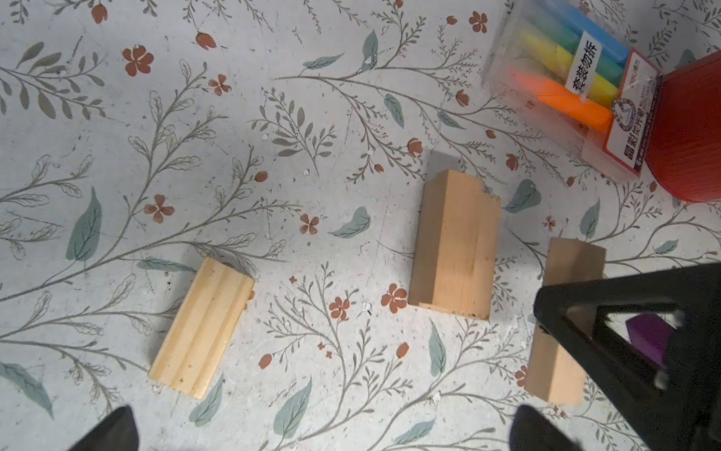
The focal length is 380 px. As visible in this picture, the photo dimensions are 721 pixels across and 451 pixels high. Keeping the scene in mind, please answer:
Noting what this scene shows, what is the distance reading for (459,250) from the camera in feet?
0.739

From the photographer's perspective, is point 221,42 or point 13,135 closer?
point 13,135

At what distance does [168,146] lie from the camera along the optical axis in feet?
0.656

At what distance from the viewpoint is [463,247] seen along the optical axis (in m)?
0.227

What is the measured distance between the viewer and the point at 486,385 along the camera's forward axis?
25.5 cm

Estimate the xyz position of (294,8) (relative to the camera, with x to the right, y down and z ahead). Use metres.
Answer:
(-0.043, -0.130, 0.235)

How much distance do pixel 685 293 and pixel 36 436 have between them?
0.900 ft

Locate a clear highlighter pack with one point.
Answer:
(570, 68)

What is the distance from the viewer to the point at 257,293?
0.210 meters

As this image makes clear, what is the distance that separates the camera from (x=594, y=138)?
30.1 centimetres

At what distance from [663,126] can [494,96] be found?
141mm

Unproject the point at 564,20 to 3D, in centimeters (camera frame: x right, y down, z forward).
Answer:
(14.8, -14.1, 29.0)

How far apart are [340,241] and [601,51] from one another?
0.796ft

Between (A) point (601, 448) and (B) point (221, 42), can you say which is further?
(A) point (601, 448)

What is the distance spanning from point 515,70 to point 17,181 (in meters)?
0.306

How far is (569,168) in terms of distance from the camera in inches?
11.90

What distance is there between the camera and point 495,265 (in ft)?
0.880

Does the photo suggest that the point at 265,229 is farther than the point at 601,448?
No
